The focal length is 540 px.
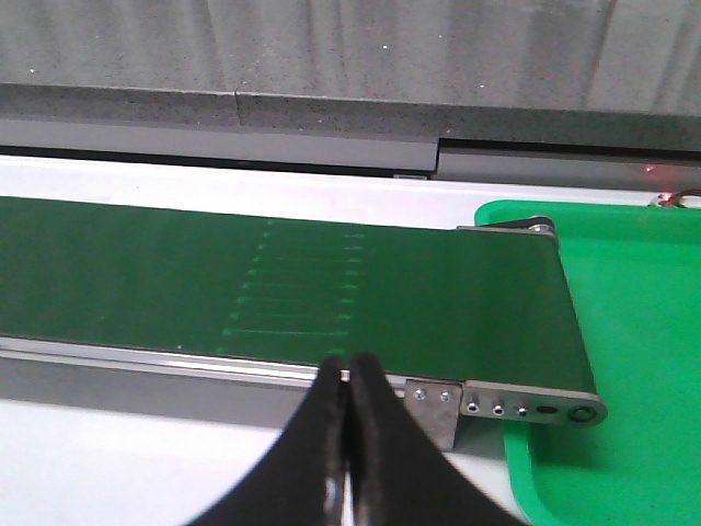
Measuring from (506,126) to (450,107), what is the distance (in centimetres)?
6.2

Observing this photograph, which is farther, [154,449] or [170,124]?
[170,124]

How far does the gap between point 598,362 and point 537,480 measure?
11.9 cm

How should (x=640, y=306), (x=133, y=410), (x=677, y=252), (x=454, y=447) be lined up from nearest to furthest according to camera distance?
(x=454, y=447) < (x=133, y=410) < (x=640, y=306) < (x=677, y=252)

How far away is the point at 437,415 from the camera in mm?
336

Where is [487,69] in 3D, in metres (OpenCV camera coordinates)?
(0.163, -0.209, 0.628)

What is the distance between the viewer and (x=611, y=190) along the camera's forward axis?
0.604m

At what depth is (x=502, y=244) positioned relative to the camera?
42.0cm

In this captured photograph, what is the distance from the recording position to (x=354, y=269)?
1.315ft

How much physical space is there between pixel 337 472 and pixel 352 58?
0.639m

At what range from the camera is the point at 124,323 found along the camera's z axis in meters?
0.358

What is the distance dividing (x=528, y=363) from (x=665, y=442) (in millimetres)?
121

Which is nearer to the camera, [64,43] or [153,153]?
[153,153]

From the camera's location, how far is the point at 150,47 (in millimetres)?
683

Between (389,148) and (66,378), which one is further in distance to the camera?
(389,148)

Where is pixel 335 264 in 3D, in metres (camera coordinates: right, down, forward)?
(-0.008, 0.011, 0.404)

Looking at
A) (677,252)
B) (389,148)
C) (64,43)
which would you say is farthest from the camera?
(64,43)

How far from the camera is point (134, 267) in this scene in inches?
15.85

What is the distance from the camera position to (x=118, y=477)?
35.1 centimetres

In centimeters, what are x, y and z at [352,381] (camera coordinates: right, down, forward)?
(0.1, 2.4, 10.0)

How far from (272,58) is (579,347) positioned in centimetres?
49.1

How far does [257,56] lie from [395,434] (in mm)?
648

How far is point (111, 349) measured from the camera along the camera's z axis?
34.4cm
